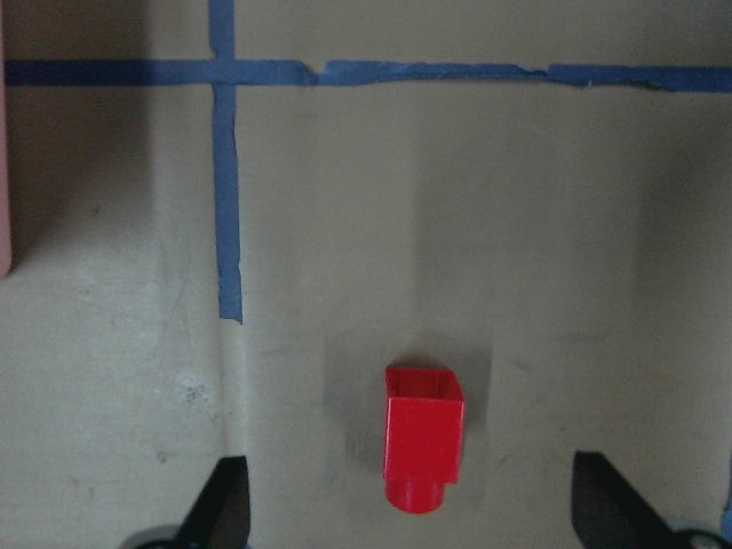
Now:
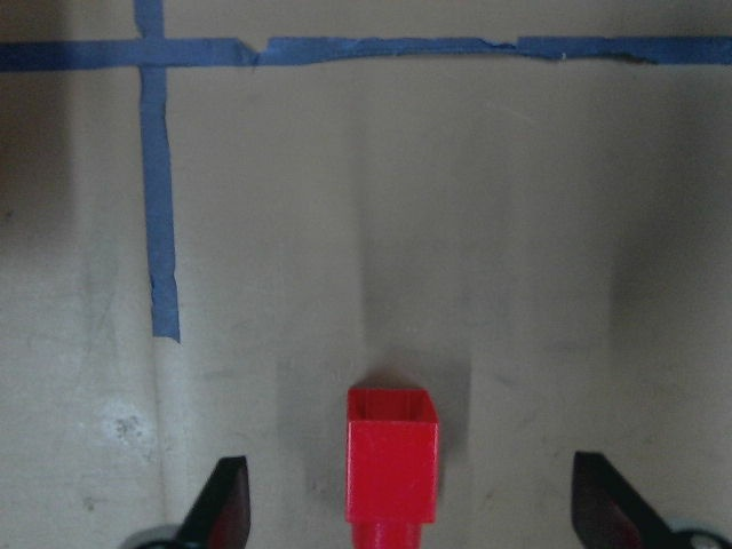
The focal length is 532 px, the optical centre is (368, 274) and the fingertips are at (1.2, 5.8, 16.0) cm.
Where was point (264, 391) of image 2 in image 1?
[313, 367]
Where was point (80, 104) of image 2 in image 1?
[160, 116]
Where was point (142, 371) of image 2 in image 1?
[209, 347]
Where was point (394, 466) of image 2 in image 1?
[425, 436]
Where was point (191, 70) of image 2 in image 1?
[258, 88]
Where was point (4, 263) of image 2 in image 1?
[92, 252]
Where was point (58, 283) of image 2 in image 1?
[139, 270]
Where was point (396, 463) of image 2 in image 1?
[427, 434]
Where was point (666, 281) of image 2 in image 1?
[668, 283]
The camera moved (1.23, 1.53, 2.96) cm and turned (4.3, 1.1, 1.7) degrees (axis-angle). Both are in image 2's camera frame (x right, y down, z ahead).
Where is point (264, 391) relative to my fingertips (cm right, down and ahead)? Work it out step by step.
Same point in image 1: (313, 367)
Lens distortion: small
Corrected for the turn = (313, 367) rotated by (-4.3, -1.1, -1.7) degrees = (305, 411)
Parallax in x = 305 − 264 = 41 px
Pixels from centre = 305 − 368 = -63 px
Depth = (focal length × move right − pixels from centre × move ahead) ÷ parallax = (532 × 1.23 − (-63) × 2.96) ÷ 41 = (654.36 − (-186.48)) ÷ 41 = 840.84 ÷ 41 = 20.5 cm
Right of the camera = (x − centre x) × depth ÷ focal length = (264 − 368) × 20.5 ÷ 532 = -4.0 cm
Down from the camera = (y − centre y) × depth ÷ focal length = (391 − 274) × 20.5 ÷ 532 = 4.5 cm
Offset = (right, down, depth) − fingertips = (-4.0, 4.5, 20.5) − (1.2, 5.8, 16.0) = (-5.2, -1.3, 4.5) cm
Between the fingers? no
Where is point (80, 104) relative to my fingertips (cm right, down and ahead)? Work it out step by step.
Same point in image 1: (160, 116)
Lens distortion: small
Corrected for the turn = (160, 116) rotated by (-4.3, -1.1, -1.7) degrees = (148, 164)
Parallax in x = 148 − 80 = 68 px
Pixels from centre = 148 − 368 = -220 px
Depth = (focal length × move right − pixels from centre × move ahead) ÷ parallax = (532 × 1.23 − (-220) × 2.96) ÷ 68 = (654.36 − (-651.2)) ÷ 68 = 1305.56 ÷ 68 = 19.2 cm
Right of the camera = (x − centre x) × depth ÷ focal length = (80 − 368) × 19.2 ÷ 532 = -10.4 cm
Down from the camera = (y − centre y) × depth ÷ focal length = (104 − 274) × 19.2 ÷ 532 = -6.1 cm
Offset = (right, down, depth) − fingertips = (-10.4, -6.1, 19.2) − (1.2, 5.8, 16.0) = (-11.6, -11.9, 3.2) cm
Between the fingers? no
